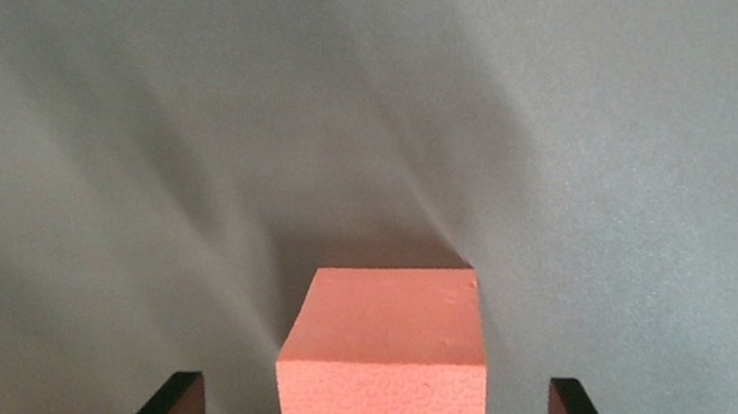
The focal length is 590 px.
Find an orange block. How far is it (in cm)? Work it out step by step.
Location: (381, 368)
Edges: (280, 398), (483, 400)
Span in pixels = √((483 − 280)² + (400 − 398)²) = 203 px
Real span ≈ 5.8 cm
Depth = focal length × real span / span in pixels = 590 × 5.8 / 203 = 16.9 cm
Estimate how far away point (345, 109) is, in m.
0.204
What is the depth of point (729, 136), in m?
0.197
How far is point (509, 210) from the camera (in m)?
0.210
